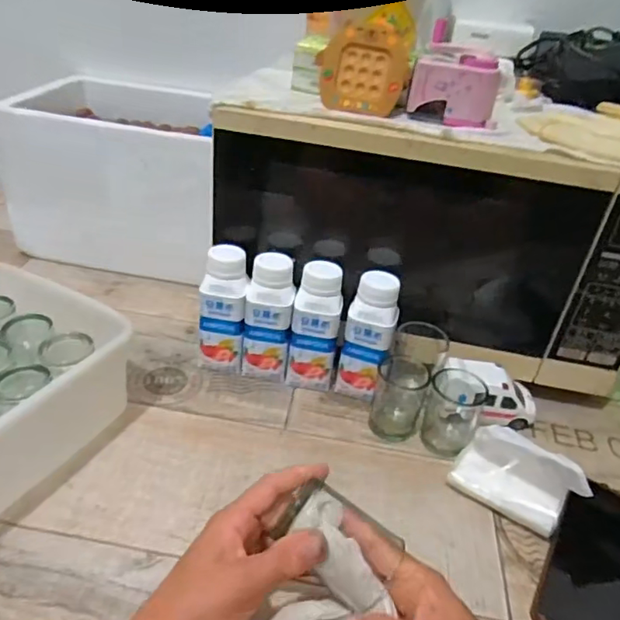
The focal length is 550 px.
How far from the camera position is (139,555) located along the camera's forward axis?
16.87 inches

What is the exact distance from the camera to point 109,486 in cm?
47.6

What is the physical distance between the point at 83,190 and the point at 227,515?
0.515 meters

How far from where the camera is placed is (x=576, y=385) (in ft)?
2.015

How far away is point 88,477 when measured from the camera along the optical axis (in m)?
0.482

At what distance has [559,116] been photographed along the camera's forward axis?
0.569 meters

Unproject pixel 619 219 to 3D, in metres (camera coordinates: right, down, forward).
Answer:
(0.281, -0.082, 0.501)

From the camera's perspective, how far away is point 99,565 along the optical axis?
417mm

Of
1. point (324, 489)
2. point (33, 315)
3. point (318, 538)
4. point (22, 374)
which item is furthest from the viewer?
point (33, 315)

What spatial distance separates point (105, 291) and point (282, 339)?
0.926 feet

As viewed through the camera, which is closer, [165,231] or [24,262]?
[165,231]

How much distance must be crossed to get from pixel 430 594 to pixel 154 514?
0.242 m

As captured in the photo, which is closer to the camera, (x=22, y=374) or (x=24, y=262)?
(x=22, y=374)

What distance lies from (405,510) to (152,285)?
0.440m

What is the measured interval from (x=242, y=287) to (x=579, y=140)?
1.145 feet

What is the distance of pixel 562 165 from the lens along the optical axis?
49.2 cm

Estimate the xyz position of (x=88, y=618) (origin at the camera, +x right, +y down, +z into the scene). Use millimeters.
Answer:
(-154, 215, 384)

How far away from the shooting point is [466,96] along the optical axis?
1.635 ft

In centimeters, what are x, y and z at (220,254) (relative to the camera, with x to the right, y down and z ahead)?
(-9.1, -5.6, 55.7)

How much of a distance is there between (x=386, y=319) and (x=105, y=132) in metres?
0.401

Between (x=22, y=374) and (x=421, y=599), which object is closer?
(x=421, y=599)

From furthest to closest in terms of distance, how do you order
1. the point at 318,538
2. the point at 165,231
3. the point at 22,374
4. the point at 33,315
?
1. the point at 165,231
2. the point at 33,315
3. the point at 22,374
4. the point at 318,538

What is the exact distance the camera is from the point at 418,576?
330mm
